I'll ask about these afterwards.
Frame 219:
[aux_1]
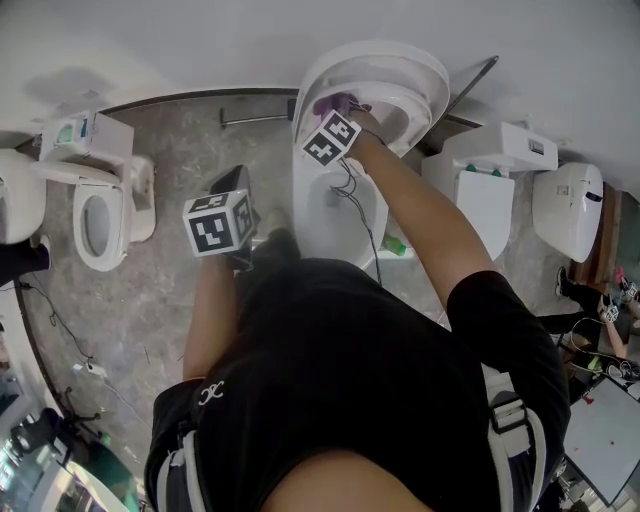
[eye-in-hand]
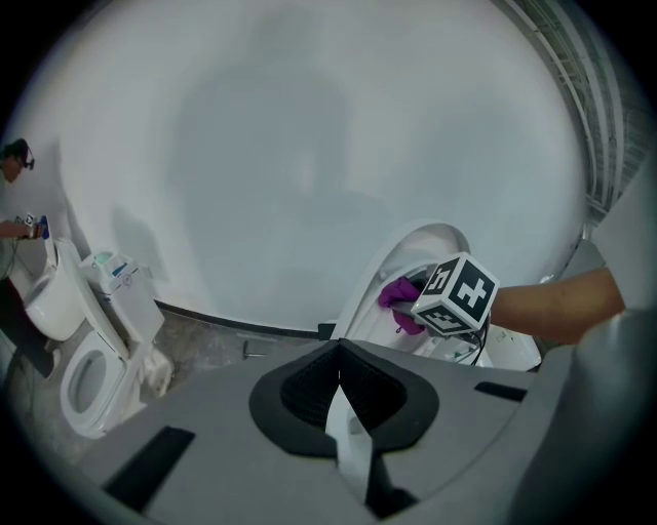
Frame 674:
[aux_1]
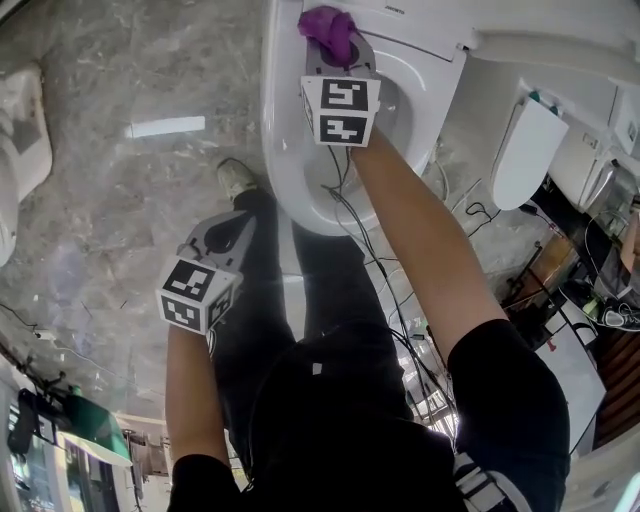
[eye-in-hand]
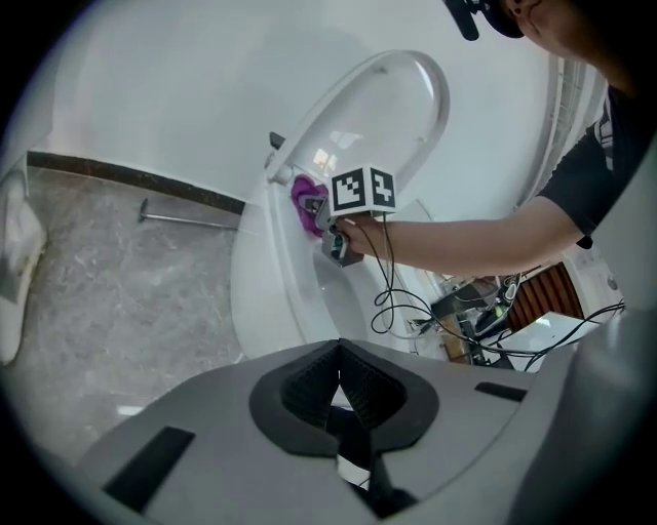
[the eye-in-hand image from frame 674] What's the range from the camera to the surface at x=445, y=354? Approx. 205.7 centimeters
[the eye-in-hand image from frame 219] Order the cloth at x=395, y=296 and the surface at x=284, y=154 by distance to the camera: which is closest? The cloth at x=395, y=296
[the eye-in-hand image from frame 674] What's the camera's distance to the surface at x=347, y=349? Approx. 9.6 centimeters
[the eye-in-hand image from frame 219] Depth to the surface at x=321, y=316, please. Approx. 94.5 centimeters
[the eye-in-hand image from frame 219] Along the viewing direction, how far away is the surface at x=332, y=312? Approx. 93.1 centimeters
